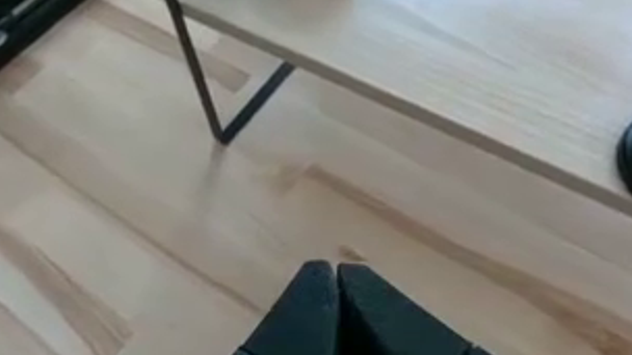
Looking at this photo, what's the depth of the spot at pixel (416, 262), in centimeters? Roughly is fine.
47 centimeters
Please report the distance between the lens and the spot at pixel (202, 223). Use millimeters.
501 millimeters
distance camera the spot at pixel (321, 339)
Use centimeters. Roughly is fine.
8 centimeters
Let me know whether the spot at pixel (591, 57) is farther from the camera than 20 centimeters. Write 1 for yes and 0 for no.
1
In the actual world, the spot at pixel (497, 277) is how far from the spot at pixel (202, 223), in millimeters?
213 millimeters
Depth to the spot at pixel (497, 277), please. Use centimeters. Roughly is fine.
46 centimeters
